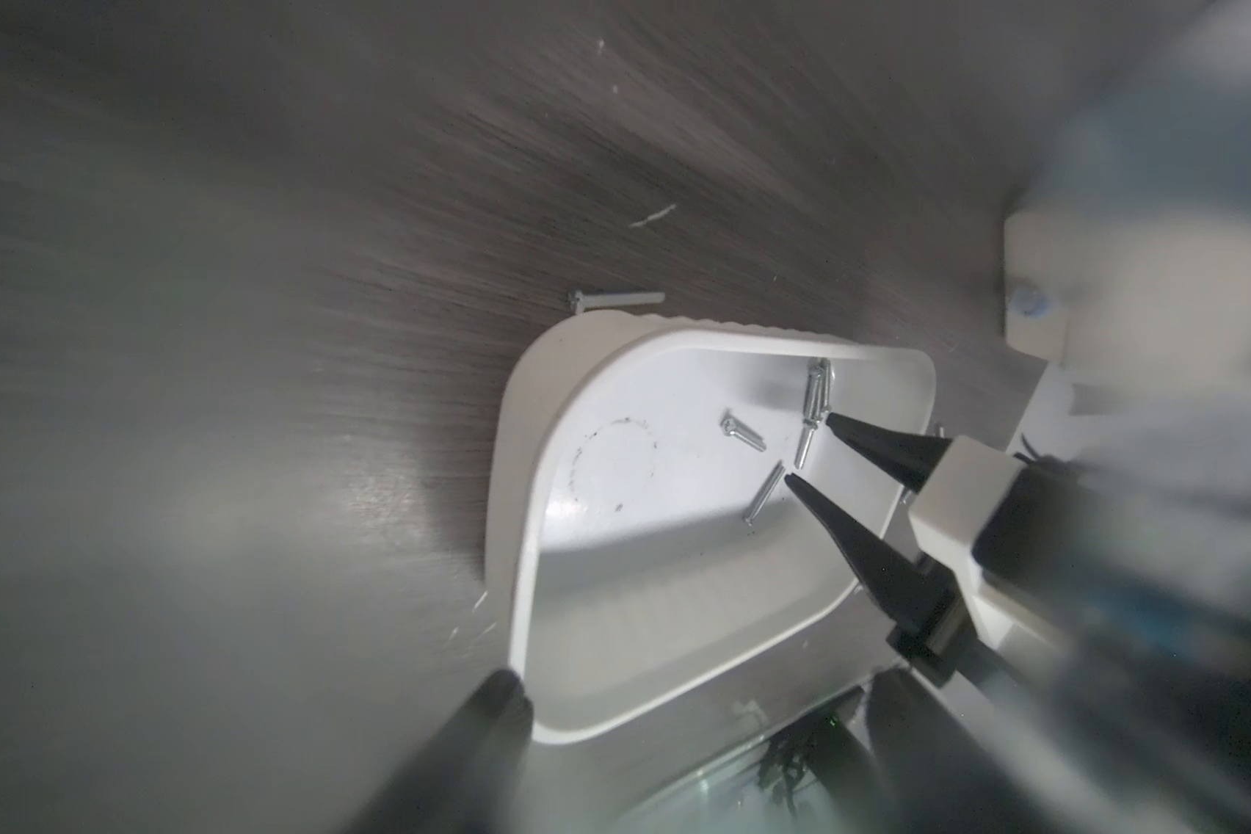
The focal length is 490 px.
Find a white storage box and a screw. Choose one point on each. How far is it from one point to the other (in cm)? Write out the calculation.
White storage box: pixel (640, 589), depth ≈ 27.0 cm
Screw: pixel (767, 487), depth ≈ 32.0 cm
Gap across the image ≈ 9.1 cm
Depth gap = 32.0 − 27.0 = 5.0 cm
Total distance = √(gap across the image² + depth gap²) = √(9.1² + 5.0²) = 10.4 cm
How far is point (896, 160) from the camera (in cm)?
27.8
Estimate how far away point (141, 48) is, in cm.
10.6
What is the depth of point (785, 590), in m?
0.309
